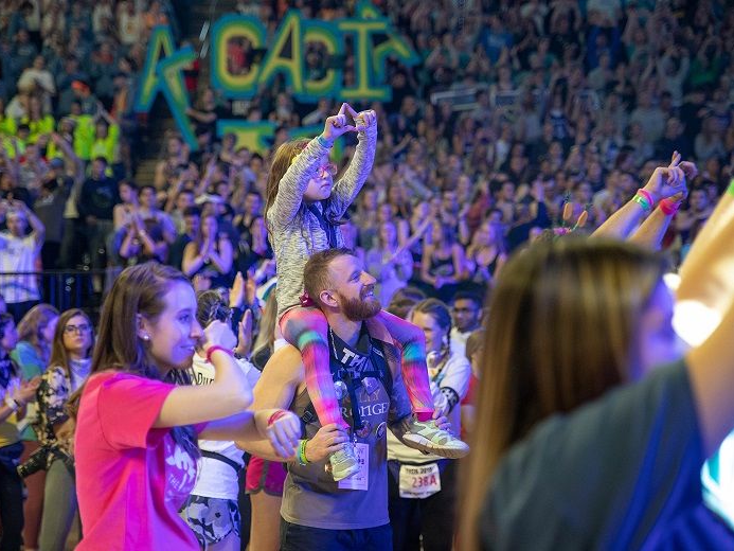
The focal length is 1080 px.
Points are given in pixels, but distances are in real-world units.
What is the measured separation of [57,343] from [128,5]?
36.6 feet

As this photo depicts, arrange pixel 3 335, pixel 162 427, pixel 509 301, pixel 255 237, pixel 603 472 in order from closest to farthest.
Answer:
pixel 603 472 < pixel 509 301 < pixel 162 427 < pixel 3 335 < pixel 255 237

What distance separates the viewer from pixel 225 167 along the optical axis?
13.8m

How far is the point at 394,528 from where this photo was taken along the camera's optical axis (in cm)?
634

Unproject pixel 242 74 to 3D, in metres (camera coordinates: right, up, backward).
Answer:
(-1.93, 3.10, -16.70)

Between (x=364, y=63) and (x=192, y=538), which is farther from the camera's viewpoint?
(x=364, y=63)

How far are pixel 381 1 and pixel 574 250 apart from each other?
16352mm

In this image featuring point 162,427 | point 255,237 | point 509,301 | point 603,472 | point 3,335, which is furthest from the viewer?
point 255,237

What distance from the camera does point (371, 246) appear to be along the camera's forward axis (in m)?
12.1

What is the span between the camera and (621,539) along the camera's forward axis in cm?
138

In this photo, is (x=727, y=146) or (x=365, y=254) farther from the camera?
(x=727, y=146)

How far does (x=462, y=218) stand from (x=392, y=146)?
8.70ft

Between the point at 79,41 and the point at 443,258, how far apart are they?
7.65m

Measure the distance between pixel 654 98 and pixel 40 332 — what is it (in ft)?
33.1

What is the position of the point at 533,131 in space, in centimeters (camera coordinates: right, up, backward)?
(231, 199, -1502)

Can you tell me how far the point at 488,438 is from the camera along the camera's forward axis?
1614 millimetres

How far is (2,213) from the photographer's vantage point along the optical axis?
38.9ft

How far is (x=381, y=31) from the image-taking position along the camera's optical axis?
55.5ft

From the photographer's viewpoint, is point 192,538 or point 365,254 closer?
point 192,538

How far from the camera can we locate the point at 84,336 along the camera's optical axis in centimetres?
680

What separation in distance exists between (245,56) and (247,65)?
15 cm

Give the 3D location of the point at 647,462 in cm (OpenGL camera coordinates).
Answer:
(35, -24, -136)

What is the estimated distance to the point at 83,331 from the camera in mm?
6800
